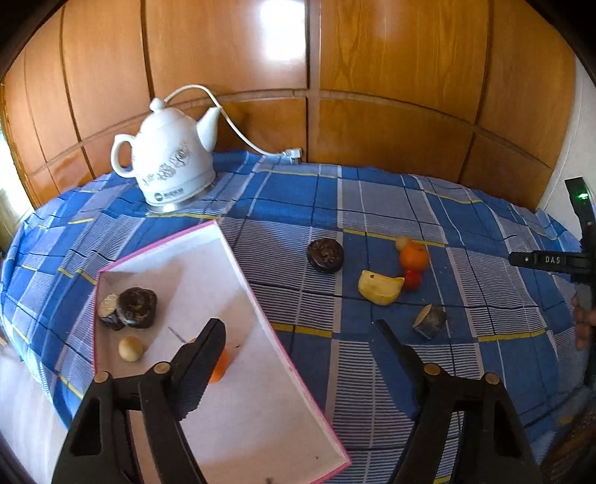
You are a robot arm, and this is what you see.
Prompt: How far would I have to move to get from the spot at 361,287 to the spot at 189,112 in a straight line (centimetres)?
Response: 51.8 cm

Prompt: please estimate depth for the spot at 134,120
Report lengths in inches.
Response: 16.2 in

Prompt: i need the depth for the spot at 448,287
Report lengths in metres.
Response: 0.250 m

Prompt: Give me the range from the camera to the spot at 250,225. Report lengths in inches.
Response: 12.5 in

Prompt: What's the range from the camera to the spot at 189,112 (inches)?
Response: 16.0 in

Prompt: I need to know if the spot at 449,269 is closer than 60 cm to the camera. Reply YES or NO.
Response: YES

